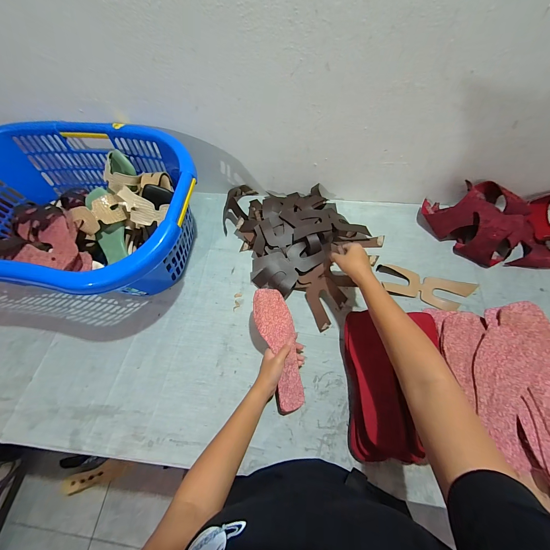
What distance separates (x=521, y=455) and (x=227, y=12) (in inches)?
33.97

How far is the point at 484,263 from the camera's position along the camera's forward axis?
615 millimetres

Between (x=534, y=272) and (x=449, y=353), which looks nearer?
(x=449, y=353)

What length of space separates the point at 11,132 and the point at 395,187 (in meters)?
0.95

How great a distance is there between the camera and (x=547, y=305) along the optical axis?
58.0 cm

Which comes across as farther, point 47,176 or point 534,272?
point 47,176

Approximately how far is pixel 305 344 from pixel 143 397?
0.36 meters

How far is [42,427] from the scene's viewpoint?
507mm

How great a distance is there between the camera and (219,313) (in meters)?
0.61

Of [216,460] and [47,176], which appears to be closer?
[216,460]

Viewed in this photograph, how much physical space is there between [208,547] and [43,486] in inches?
55.92

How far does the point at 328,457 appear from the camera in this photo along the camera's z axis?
1.537 ft

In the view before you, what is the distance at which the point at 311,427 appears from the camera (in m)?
0.50

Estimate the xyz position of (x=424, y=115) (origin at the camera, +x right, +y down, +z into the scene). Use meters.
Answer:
(0.300, -0.321, 0.511)

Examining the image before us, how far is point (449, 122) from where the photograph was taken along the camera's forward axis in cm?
51.7

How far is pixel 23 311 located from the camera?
0.63 metres

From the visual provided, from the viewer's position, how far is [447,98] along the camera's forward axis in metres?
0.48

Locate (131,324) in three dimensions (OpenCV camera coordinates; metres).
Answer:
(-0.343, 0.119, 0.611)

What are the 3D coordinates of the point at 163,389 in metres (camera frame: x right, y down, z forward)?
(-0.235, 0.240, 0.536)

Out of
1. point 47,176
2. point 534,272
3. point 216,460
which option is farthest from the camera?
point 47,176

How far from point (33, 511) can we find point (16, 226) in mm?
1181

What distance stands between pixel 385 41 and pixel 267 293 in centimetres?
48.3

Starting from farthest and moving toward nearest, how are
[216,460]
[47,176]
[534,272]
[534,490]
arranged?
[47,176] → [534,272] → [534,490] → [216,460]
